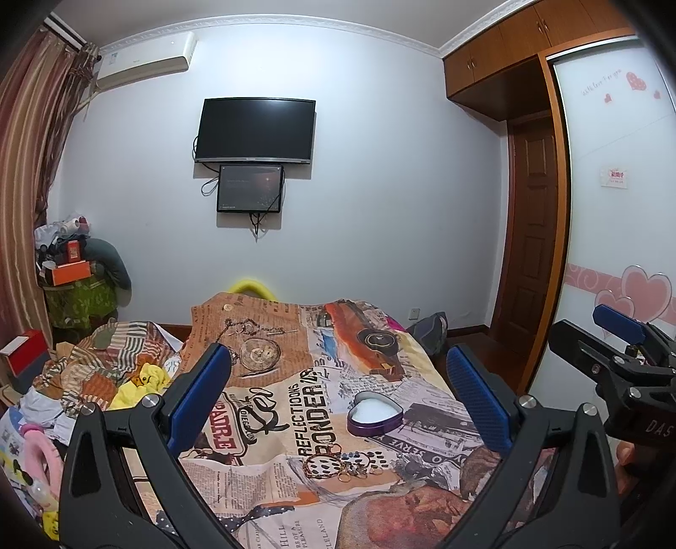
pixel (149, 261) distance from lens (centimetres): 136.1
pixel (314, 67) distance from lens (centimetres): 135.5
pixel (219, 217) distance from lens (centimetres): 143.9
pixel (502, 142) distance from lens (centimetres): 180.0
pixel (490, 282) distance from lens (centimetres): 207.2
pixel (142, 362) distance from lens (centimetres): 73.8
